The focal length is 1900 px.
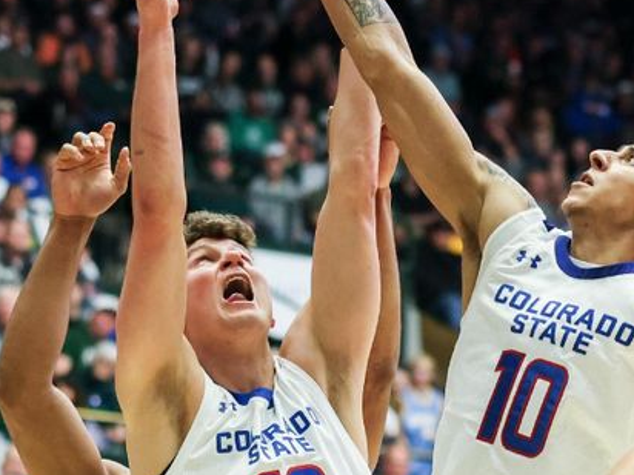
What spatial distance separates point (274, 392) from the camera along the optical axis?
5183 millimetres

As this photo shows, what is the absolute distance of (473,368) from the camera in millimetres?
5416

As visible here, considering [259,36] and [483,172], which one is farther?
[259,36]

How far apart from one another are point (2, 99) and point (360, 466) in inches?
476

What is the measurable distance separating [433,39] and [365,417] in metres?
16.3

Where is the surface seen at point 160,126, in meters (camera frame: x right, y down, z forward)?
(-0.42, -0.29, 5.06)

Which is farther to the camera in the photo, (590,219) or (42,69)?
(42,69)

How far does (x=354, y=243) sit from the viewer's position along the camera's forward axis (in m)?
5.38

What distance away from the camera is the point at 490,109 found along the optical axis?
68.7ft

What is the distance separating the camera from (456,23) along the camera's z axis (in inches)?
888

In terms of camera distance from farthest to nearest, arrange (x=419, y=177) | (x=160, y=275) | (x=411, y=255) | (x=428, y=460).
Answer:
(x=411, y=255) > (x=428, y=460) > (x=419, y=177) > (x=160, y=275)

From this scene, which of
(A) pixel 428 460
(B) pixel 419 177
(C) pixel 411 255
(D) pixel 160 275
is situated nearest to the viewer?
(D) pixel 160 275

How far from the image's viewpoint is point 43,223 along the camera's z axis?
1490cm

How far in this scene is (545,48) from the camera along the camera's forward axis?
74.6 ft

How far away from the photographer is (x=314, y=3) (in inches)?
831

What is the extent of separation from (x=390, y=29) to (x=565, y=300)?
96 cm

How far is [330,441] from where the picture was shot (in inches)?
199

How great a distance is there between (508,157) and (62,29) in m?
4.75

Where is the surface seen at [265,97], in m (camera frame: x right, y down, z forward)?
(-0.50, -1.37, 18.60)

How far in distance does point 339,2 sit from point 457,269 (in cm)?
1194

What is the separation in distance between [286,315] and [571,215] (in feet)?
33.1

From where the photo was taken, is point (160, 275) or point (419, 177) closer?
point (160, 275)

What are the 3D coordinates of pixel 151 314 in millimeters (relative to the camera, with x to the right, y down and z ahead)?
(-424, 197, 4869)
